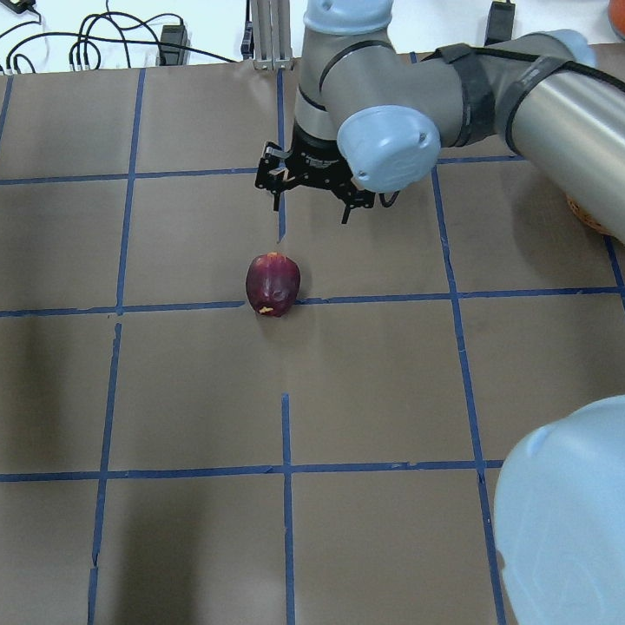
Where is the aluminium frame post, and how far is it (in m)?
(271, 19), 0.976 m
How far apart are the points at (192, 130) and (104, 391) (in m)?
0.471
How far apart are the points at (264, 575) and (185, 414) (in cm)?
22.9
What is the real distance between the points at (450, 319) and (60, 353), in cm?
55.9
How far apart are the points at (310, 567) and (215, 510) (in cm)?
13.5
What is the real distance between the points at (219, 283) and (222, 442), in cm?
23.8
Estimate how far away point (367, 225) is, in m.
0.935
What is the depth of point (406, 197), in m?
0.946
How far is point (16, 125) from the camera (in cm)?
104.9
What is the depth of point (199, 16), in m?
1.240
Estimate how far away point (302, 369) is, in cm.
83.9
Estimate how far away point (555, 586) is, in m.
0.249
